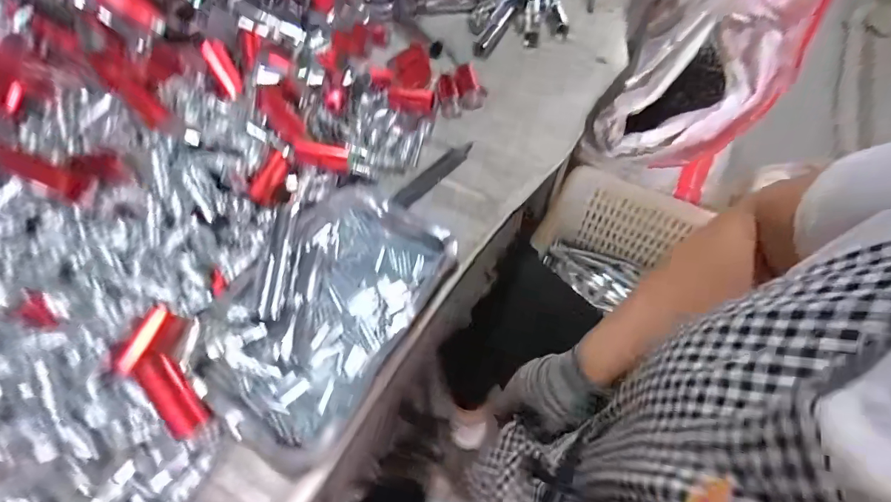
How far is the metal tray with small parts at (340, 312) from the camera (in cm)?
41.2
